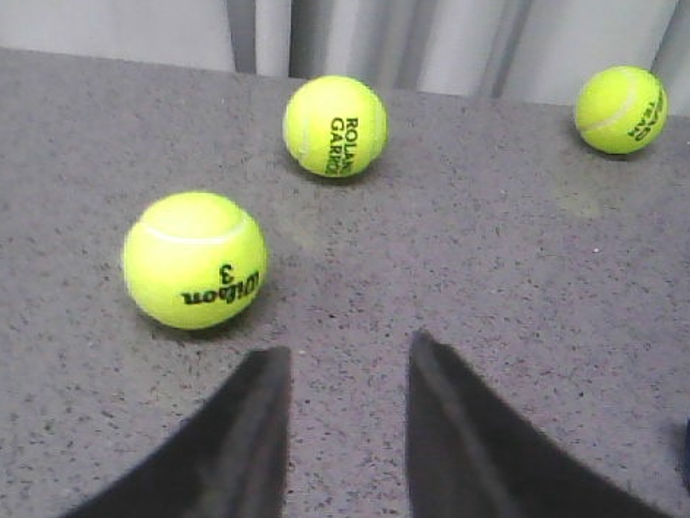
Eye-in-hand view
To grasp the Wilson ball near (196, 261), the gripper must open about 69 millimeters.
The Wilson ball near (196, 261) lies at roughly 327 millimeters from the camera.
